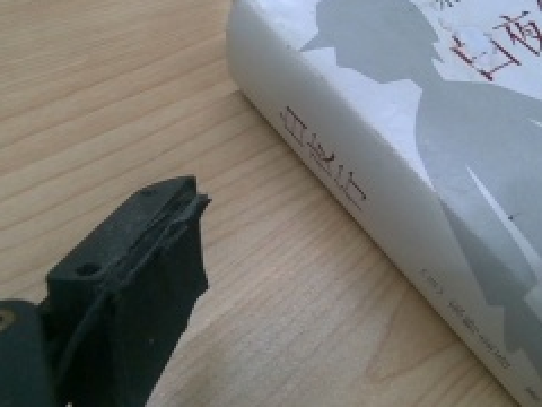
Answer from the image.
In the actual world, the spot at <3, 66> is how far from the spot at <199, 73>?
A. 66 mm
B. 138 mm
A.
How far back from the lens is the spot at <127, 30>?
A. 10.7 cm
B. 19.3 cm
B.
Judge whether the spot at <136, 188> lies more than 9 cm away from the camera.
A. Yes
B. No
A.
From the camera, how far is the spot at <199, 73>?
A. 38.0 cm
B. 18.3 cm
B.
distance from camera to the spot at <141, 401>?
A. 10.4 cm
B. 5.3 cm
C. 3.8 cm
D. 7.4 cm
D.
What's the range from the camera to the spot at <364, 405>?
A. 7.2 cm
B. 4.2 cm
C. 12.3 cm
C.
